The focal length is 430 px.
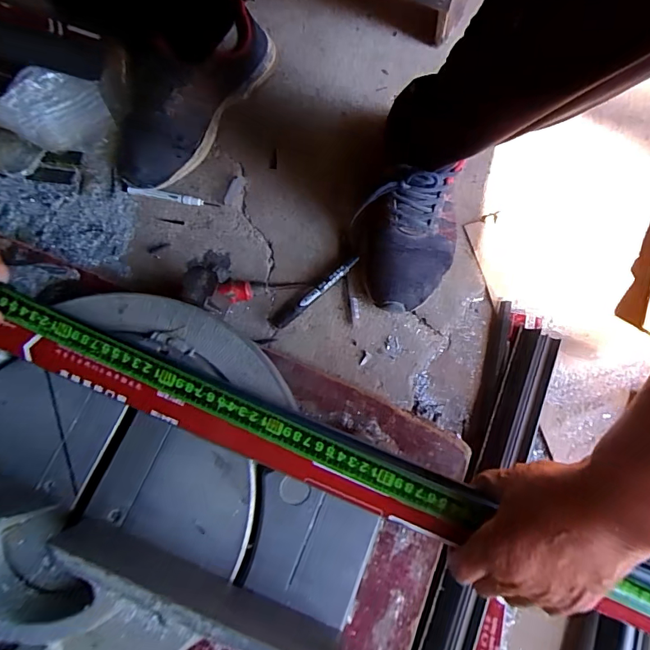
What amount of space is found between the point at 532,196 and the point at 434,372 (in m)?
0.285

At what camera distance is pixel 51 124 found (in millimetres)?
527

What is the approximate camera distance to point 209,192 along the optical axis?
57.5 cm

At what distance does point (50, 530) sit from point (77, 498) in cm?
2.7

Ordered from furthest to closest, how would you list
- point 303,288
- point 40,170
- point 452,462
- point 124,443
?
point 40,170 → point 303,288 → point 452,462 → point 124,443

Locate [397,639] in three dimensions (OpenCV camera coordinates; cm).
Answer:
(7.0, 29.4, 42.8)

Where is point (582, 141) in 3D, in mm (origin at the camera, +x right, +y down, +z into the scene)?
(380, -270, 589)

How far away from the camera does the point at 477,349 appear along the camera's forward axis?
515 millimetres

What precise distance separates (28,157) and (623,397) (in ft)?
2.672

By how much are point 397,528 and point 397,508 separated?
99mm

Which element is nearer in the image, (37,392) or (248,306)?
(37,392)

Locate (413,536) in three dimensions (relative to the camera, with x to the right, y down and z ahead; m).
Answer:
(0.092, 0.211, 0.447)

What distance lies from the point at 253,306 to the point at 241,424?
0.190 meters

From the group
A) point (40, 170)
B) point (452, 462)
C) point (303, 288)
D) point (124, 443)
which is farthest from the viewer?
point (40, 170)

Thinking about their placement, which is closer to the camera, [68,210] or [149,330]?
[149,330]

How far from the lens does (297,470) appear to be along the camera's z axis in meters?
0.379

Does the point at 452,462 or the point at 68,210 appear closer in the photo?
the point at 452,462

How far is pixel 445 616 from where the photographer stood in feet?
1.434

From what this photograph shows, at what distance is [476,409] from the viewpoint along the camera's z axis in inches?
19.62

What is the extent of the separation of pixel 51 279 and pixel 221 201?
215 millimetres

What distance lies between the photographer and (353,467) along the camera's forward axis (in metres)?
0.363

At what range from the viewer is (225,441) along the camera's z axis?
392 millimetres

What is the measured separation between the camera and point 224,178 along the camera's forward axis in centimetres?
57.8
